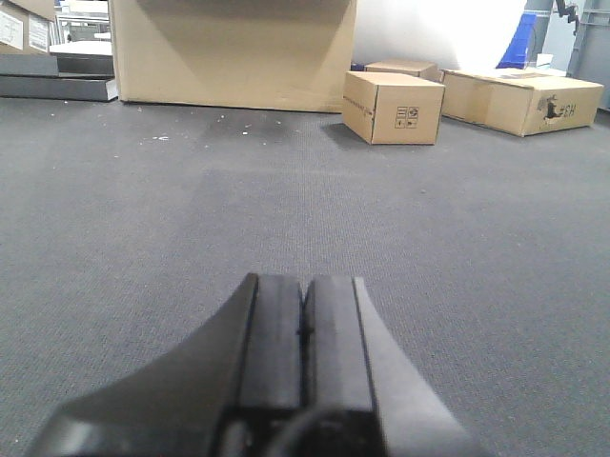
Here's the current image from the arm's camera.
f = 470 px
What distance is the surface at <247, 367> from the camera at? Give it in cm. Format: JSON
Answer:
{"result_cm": 8.3}
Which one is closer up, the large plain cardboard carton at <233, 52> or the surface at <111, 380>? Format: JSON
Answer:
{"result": "surface at <111, 380>"}
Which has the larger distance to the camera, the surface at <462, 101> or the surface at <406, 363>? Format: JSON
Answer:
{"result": "surface at <462, 101>"}
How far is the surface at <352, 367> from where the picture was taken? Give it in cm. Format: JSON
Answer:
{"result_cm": 8.4}
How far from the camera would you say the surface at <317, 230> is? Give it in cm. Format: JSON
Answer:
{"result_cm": 46.3}
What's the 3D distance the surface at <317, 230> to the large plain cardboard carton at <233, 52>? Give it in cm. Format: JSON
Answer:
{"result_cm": 54.3}
